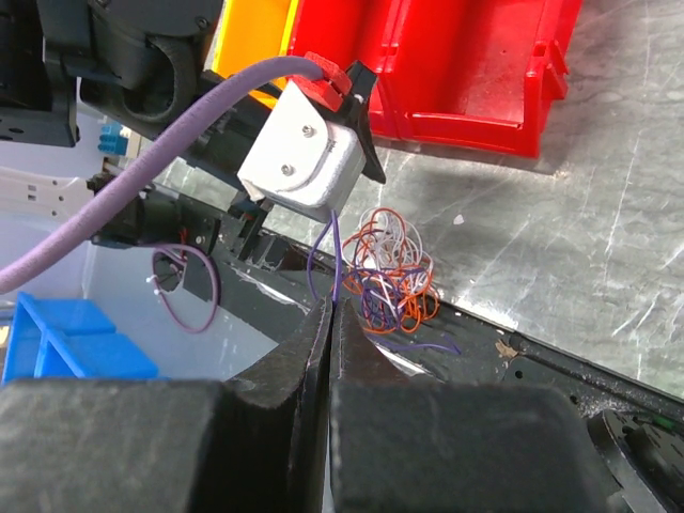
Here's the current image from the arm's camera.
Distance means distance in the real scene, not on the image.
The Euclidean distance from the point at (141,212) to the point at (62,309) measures 31.5 centimetres.
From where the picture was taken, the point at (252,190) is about 20.8 centimetres away.
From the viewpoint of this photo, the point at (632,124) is 29.7 centimetres away.
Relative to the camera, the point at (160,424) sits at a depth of 3.1 centimetres.
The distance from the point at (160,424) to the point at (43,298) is 93.6 centimetres.
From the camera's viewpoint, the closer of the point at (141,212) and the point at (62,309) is the point at (141,212).
